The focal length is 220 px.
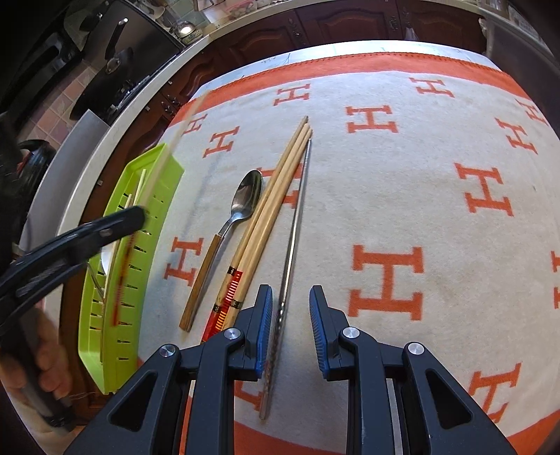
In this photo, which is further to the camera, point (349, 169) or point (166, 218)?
point (166, 218)

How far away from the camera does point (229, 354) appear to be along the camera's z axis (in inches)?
2.78

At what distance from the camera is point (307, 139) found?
0.184 meters

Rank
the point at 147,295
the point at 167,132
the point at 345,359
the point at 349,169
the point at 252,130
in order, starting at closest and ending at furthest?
the point at 345,359 → the point at 349,169 → the point at 147,295 → the point at 252,130 → the point at 167,132

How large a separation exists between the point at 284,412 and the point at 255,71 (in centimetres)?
49.3

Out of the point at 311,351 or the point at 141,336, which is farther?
the point at 141,336

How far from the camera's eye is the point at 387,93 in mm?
176

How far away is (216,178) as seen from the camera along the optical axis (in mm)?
212

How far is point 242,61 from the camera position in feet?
2.144

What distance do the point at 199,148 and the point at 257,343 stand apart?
266 mm

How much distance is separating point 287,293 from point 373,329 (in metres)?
0.061

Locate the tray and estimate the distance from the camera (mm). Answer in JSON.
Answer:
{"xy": [147, 189], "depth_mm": 192}

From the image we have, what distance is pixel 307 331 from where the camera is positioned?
0.126 m

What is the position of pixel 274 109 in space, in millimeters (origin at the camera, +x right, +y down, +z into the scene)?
(-19, -161, 226)

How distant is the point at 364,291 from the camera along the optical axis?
0.123 m

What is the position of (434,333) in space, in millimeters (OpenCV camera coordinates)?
(86, 55, 97)

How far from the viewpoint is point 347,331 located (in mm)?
78

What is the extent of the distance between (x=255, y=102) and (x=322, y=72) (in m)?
0.106
